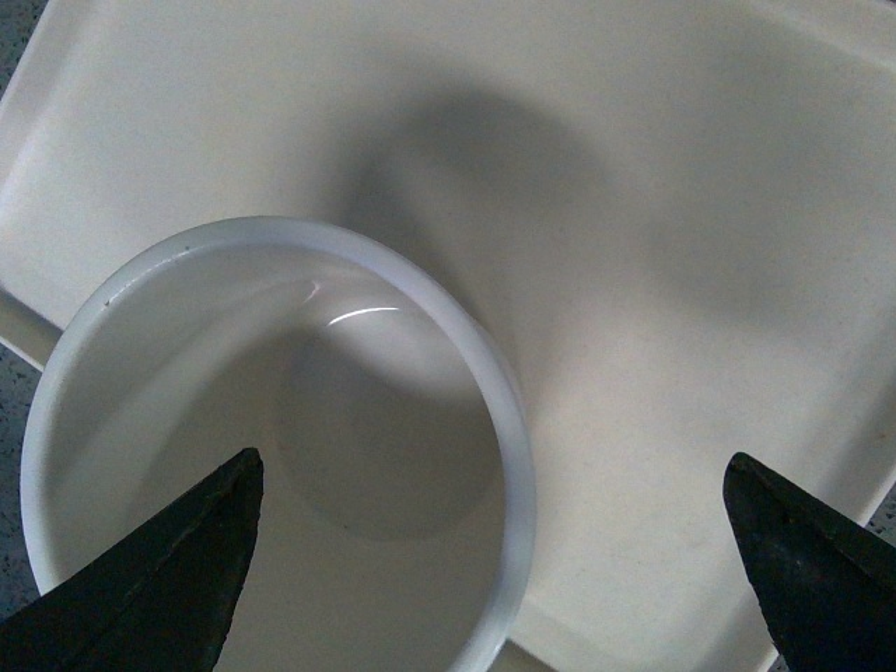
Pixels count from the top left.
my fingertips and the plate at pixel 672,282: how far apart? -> About 96 millimeters.
